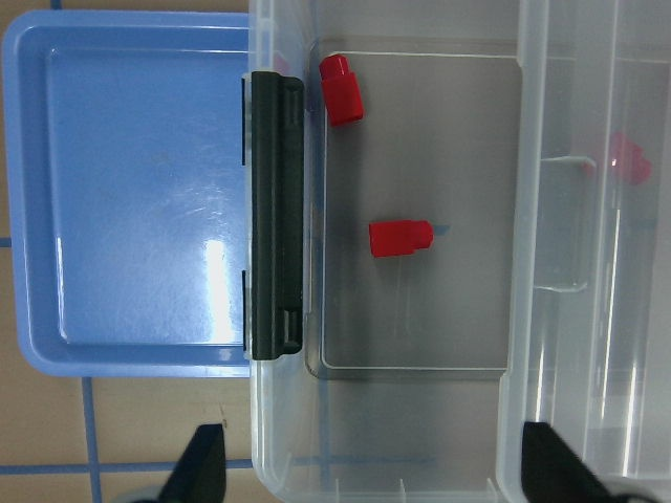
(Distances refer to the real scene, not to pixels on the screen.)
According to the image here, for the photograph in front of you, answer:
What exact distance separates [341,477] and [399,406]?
0.320ft

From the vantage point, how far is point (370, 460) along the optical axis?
50.2cm

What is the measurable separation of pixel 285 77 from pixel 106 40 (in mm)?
250

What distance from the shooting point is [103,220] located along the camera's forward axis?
18.54 inches

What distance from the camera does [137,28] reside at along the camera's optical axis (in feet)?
1.424

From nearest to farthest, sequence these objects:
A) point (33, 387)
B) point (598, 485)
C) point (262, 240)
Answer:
point (598, 485) < point (262, 240) < point (33, 387)

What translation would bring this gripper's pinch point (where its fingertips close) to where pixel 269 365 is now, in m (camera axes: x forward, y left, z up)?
(0.152, 0.057, -0.015)

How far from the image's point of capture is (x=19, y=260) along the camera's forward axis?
0.447 meters

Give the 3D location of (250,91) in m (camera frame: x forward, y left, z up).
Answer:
(0.296, 0.055, 0.097)

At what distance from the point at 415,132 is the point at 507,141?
0.090 m

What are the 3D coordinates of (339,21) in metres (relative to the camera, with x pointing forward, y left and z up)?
(0.453, 0.001, 0.215)

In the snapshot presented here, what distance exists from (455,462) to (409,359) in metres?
0.121

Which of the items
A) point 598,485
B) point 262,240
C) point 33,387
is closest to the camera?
point 598,485

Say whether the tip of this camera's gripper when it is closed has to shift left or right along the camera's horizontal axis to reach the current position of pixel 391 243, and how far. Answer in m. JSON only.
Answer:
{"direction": "right", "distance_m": 0.035}

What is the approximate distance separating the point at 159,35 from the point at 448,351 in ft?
1.339

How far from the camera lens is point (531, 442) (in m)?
0.138

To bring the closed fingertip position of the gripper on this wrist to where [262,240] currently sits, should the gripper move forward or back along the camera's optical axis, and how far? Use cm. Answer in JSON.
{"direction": "forward", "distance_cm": 14.1}

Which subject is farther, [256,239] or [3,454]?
[3,454]

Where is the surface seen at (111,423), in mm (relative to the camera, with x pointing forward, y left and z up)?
(494, 233, -177)

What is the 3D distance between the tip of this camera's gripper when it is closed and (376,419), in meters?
0.356

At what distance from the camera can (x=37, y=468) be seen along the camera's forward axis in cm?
49.9

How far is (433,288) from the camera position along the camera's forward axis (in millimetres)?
483

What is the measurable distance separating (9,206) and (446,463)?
0.493 metres

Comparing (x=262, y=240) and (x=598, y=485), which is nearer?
(x=598, y=485)

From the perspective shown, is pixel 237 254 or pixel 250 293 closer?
pixel 250 293

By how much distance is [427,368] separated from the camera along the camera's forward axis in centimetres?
49.2

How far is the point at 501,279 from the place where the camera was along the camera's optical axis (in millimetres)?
484
